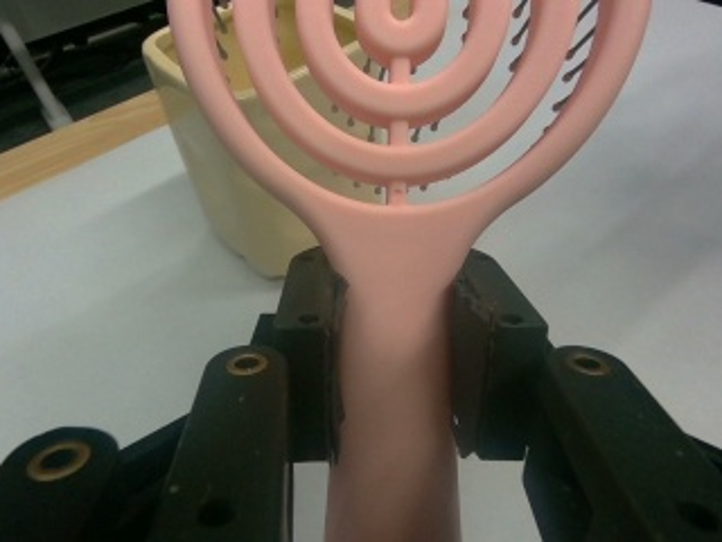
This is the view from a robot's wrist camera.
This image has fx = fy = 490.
Q1. Measure the spot at <348, 369> to the spot at <66, 281>, straight line. (Unit: cm) Answer in JSON.
A1. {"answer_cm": 24.9}

Q2. Measure the spot at <210, 242> to the spot at <116, 48>, straight line. (Unit: cm) Answer in JSON.
A2. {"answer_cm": 193.8}

Q3. Measure the spot at <64, 57> to the spot at <626, 211>, straight line. (Unit: cm) Answer in JSON.
A3. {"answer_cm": 205.4}

